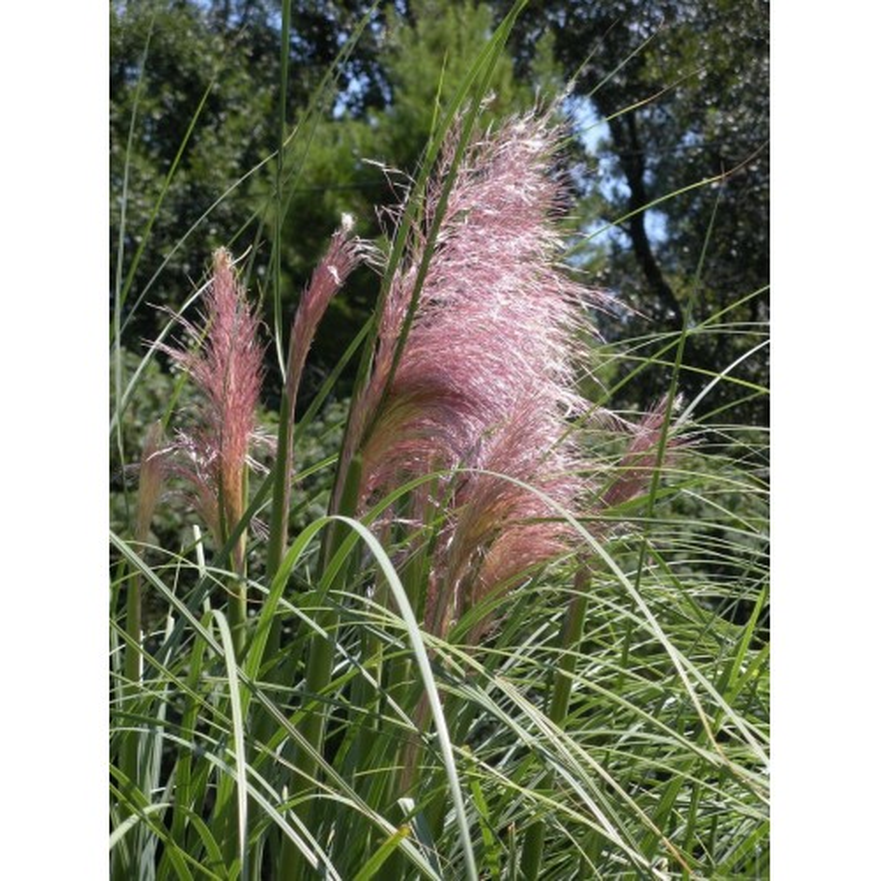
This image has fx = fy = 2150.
**Looking at the tall flower stalk at pixel 222,418, how wide is it? Give it in centimetres.**
About 11 cm.

**How far is the dried plume tip at pixel 321,296 from me, looking through this camera? Give it in centimetres.**
About 283 cm.

**In the actual world, the dried plume tip at pixel 321,296 is how far from the tall flower stalk at pixel 222,418? Give it in centimetres.**
About 28 cm.

**I need the length of the dried plume tip at pixel 321,296. Give it in centimetres.**
About 26 cm.

**If I'm looking through this camera, how far away is the tall flower stalk at pixel 222,418? Give it in centimetres.**
About 301 cm.

